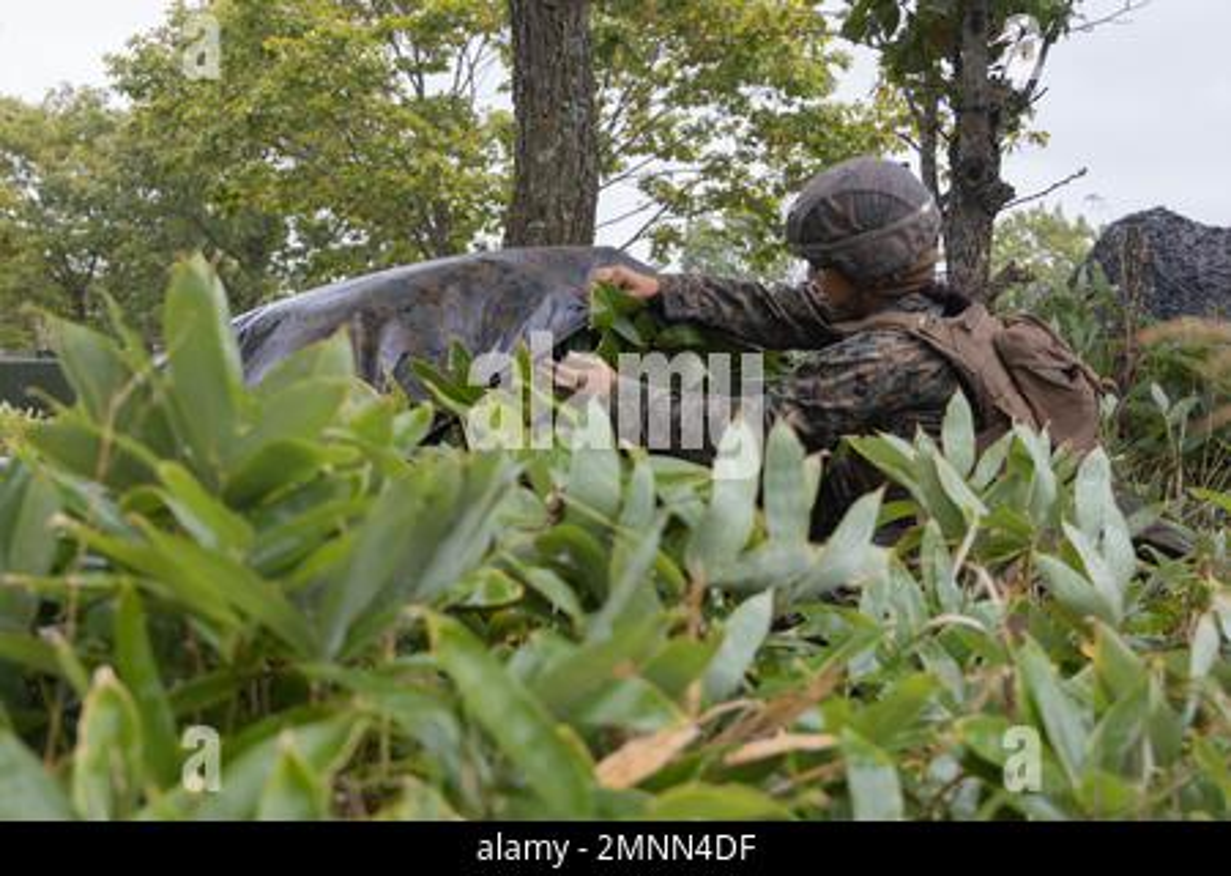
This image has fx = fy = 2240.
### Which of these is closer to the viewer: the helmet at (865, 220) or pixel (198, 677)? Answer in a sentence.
Weighing the helmet at (865, 220) against pixel (198, 677) for camera distance, the nearer is pixel (198, 677).

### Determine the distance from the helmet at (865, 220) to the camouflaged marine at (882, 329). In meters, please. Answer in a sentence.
The vector from the helmet at (865, 220) to the camouflaged marine at (882, 329) has a length of 0.20 m.

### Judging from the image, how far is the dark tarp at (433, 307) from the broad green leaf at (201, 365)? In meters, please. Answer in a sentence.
The dark tarp at (433, 307) and the broad green leaf at (201, 365) are 2.15 m apart.

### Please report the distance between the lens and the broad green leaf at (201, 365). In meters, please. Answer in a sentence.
In this image, the depth of the broad green leaf at (201, 365) is roughly 2.20 m.

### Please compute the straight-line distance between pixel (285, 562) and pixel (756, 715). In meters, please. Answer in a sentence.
In the real scene, pixel (285, 562) and pixel (756, 715) are separated by 0.49 m, point to point.

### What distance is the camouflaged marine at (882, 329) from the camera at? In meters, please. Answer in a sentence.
From the viewpoint of this photo, the camouflaged marine at (882, 329) is 3.99 m away.

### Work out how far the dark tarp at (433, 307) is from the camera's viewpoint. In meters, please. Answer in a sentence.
Along the camera's viewing axis, the dark tarp at (433, 307) is 4.34 m out.

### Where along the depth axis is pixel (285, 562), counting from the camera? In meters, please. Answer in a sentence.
In camera coordinates, pixel (285, 562) has a depth of 2.20 m.

